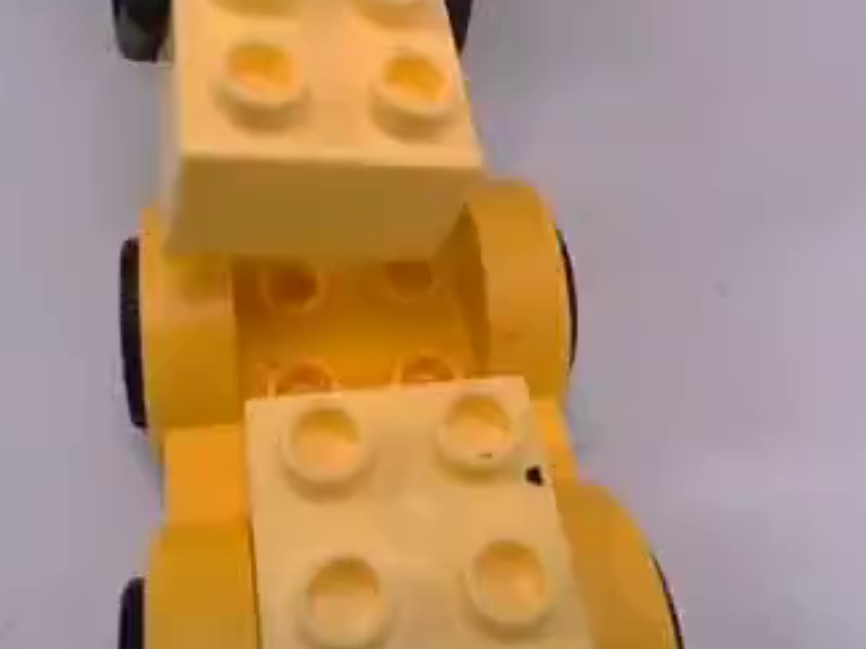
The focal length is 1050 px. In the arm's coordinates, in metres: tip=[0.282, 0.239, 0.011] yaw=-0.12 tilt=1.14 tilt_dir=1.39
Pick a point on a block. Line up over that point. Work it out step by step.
Block: at (322, 145)
Spot straight below the gripper: (382, 623)
Offset right in the picture ≈ -0.009 m
Offset up in the picture ≈ 0.041 m
Picture right, in the arm's axes = (cos(yaw), sin(yaw)) = (cos(-0.12), sin(-0.12)) = (0.993, -0.120)
Picture up, in the arm's axes = (-sin(yaw), cos(yaw)) = (0.120, 0.993)
Move = offset right × picture right + offset up × picture up = -0.009 × (0.993, -0.120) + 0.041 × (0.120, 0.993) = (-0.004, 0.042) m
Target = tip + move = (0.282, 0.239) + (-0.004, 0.042) = (0.278, 0.281) m
Distance to move = √((-0.004)² + 0.042²) = 0.042 m
Already lined up (within 0.02 m)? 0.042 ≥ 0.02, so no
